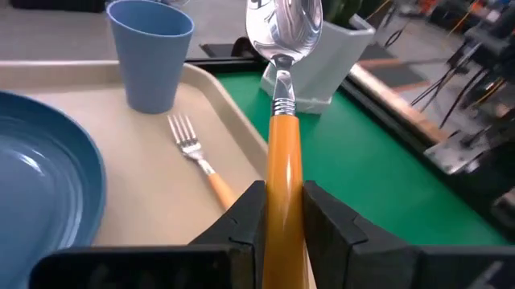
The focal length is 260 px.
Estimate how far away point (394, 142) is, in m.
0.465
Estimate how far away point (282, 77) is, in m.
0.130
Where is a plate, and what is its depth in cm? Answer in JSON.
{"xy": [52, 172], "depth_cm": 22.5}
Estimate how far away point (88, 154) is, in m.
0.223
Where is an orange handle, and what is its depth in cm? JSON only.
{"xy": [285, 267], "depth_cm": 8.6}
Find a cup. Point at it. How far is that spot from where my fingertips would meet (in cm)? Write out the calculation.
Where the fingertips would meet: at (284, 192), depth ≈ 11.0 cm
Cup: at (150, 26), depth ≈ 30.3 cm
Forward = object depth − fingertip depth = 30.3 − 11.0 = 19.3 cm
Right of the fingertips ≈ -13.8 cm
Down from the fingertips ≈ -16.0 cm
Straight-line distance = √(forward² + right² + down²) = √(19.3² + (-13.8)² + (-16.0)²) = 28.6 cm
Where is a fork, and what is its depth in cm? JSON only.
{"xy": [187, 140], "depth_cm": 31.0}
